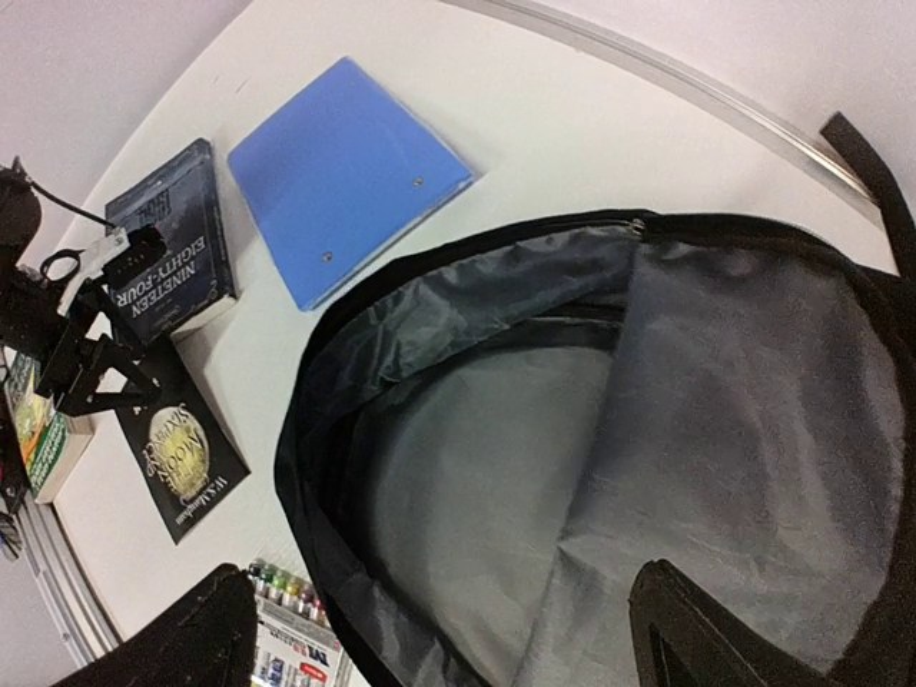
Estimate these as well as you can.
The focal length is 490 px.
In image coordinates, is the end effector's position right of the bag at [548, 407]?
No
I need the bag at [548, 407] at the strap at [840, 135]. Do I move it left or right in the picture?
Right
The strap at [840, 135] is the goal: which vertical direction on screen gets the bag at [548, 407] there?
Up
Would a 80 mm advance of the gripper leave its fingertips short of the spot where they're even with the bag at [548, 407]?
Yes
